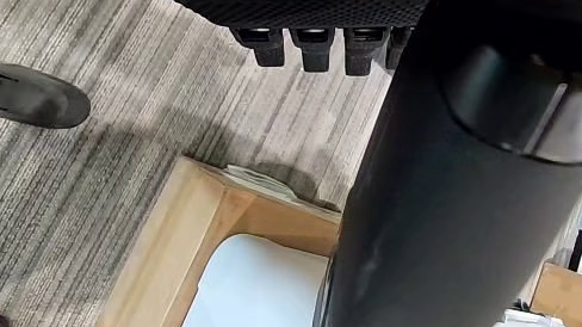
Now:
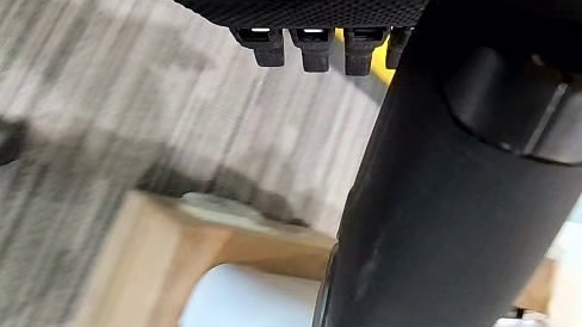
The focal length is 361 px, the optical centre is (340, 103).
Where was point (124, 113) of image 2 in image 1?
[178, 86]
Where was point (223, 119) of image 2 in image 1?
[266, 100]
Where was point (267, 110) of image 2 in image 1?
[308, 94]
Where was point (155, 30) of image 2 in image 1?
hidden
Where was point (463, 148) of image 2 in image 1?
on the gripper
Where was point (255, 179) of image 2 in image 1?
[292, 160]
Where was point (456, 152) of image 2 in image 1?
on the gripper
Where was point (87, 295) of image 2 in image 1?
[135, 246]
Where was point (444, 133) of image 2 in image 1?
on the gripper
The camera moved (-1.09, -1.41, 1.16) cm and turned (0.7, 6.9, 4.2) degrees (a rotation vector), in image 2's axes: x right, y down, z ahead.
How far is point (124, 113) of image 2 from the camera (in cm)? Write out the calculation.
Match in image 1: (178, 86)
Lens distortion: small
With the camera's turn undone = (178, 86) rotated by (-0.7, -6.9, -4.2) degrees = (122, 104)
Shift in y = 104 - 113 = -9 px, too small to triangulate
Estimated depth: about 53.0 cm
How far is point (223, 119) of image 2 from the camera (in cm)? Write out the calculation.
Match in image 1: (266, 100)
Lens distortion: small
With the camera's turn undone = (266, 100) rotated by (-0.7, -6.9, -4.2) degrees = (219, 112)
Shift in y = 112 - 119 = -7 px, too small to triangulate
Estimated depth: about 64.7 cm
